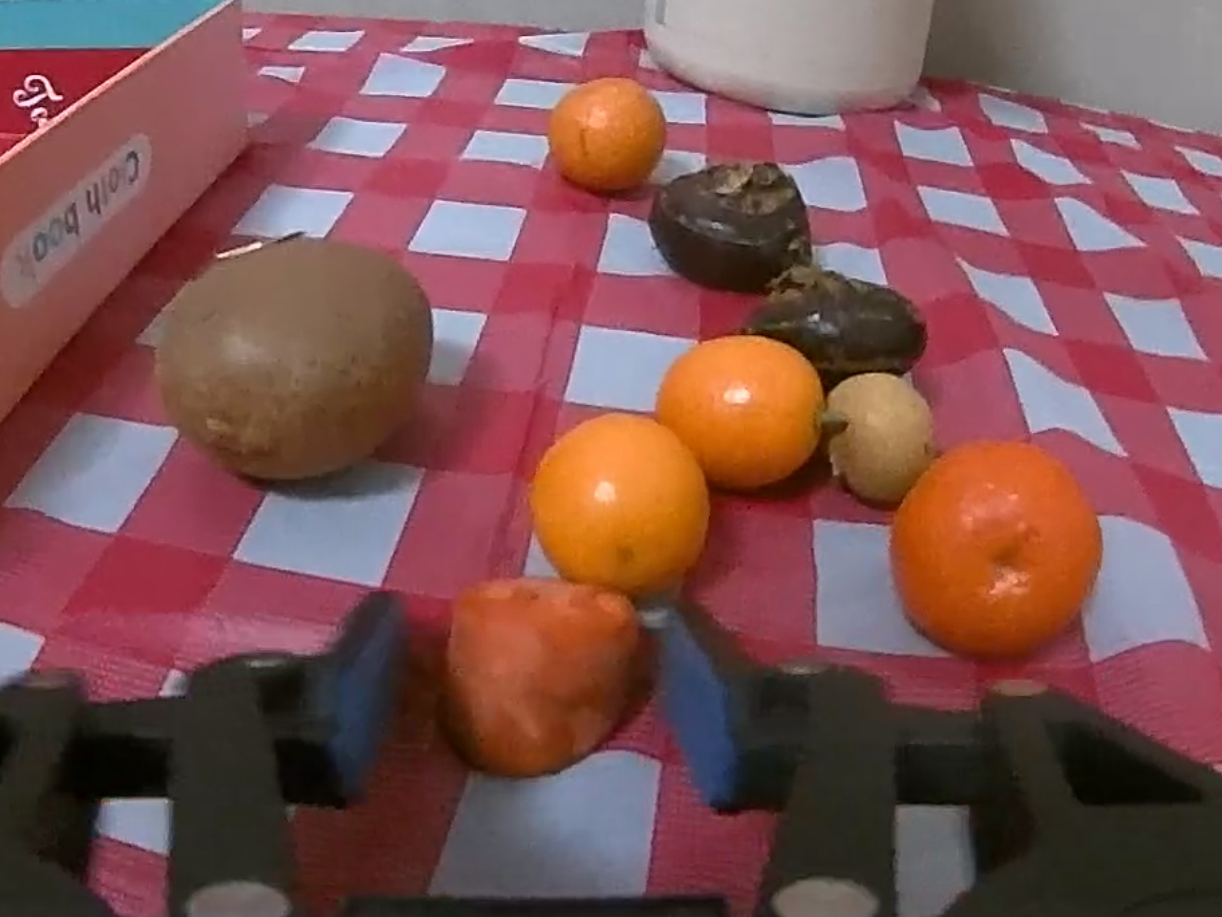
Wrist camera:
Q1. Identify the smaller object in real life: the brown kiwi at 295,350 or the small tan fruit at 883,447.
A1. The small tan fruit

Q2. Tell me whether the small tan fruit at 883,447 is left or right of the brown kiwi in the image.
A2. Right

